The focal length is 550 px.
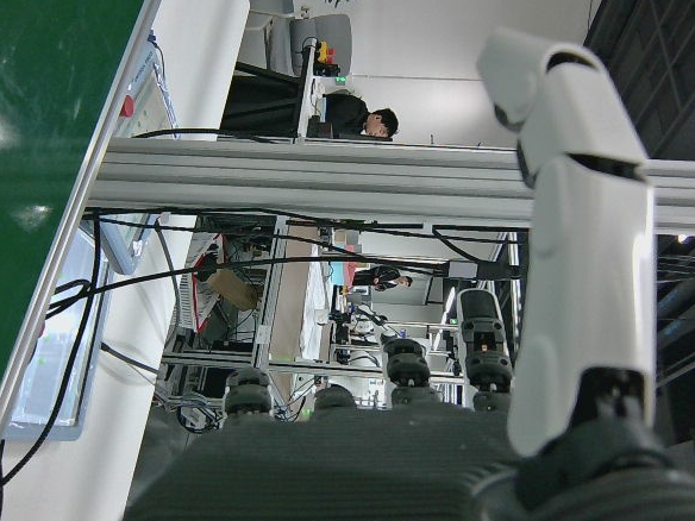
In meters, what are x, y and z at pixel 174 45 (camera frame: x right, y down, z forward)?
(-0.346, -0.430, 1.105)

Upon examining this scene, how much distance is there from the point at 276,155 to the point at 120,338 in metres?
0.611

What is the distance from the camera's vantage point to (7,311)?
266mm

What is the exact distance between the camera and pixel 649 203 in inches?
4.18

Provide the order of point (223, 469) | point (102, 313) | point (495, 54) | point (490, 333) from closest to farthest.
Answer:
point (223, 469), point (495, 54), point (490, 333), point (102, 313)

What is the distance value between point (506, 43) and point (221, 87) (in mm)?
1415

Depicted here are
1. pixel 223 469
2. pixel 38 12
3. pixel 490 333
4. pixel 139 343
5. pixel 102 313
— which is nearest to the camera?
pixel 223 469

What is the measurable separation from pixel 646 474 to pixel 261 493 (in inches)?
2.17

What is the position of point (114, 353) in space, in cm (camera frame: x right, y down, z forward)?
(-38.5, 15.5, 92.0)

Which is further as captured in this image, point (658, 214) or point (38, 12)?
point (658, 214)

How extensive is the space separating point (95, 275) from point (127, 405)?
1.809ft

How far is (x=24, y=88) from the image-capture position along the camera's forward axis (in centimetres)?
26.7

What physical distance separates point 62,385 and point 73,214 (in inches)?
10.25

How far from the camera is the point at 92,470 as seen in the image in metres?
0.882

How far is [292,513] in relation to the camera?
3.20 inches

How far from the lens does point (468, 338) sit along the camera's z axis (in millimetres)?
251

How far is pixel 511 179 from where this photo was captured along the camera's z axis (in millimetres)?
468

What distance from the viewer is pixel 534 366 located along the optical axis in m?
0.083

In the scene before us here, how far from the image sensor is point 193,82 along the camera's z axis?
1.230 metres

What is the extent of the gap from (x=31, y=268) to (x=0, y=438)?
84 mm

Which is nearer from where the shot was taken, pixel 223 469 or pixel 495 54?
pixel 223 469

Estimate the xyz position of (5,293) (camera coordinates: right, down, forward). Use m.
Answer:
(-0.162, 0.016, 0.264)

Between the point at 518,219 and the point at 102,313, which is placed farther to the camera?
the point at 102,313
